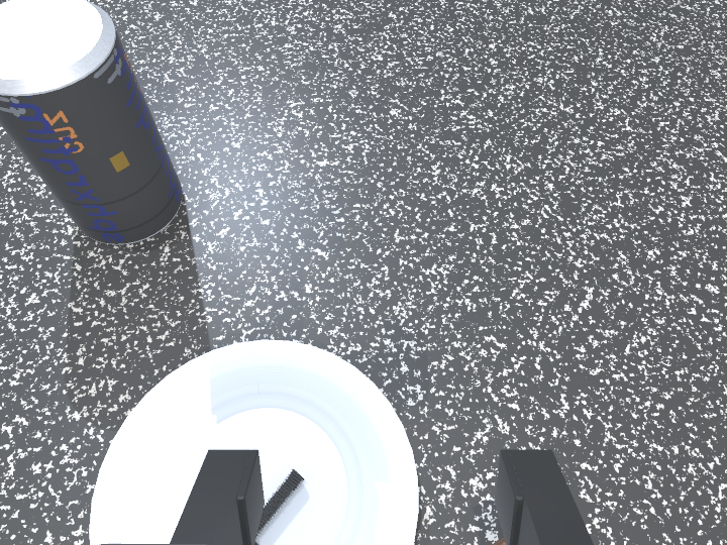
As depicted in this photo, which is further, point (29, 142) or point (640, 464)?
point (640, 464)

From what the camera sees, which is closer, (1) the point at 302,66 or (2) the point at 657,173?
(2) the point at 657,173

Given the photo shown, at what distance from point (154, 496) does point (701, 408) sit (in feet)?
0.912

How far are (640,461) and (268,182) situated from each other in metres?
0.266

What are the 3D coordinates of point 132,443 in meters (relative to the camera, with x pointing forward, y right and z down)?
(0.254, -0.109, 0.081)

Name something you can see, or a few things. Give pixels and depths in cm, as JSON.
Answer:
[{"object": "bolt", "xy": [280, 498], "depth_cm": 24.4}, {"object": "can", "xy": [84, 119], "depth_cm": 24.2}, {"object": "plate", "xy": [289, 430], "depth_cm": 26.9}]

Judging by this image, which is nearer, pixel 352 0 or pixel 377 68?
pixel 377 68

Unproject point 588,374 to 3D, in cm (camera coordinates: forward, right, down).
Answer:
(29.2, 12.1, 5.5)

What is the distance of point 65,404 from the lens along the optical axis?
27.7 cm

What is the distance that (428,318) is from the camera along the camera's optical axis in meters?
0.306

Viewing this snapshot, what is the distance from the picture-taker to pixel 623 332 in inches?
12.00

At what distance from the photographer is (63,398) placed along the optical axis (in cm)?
27.8

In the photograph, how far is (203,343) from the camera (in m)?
0.295

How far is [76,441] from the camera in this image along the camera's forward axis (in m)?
0.268

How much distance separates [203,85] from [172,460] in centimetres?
26.7

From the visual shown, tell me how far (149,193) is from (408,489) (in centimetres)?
20.7

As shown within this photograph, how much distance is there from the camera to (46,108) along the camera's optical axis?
230 millimetres

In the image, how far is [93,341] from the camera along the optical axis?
294 mm
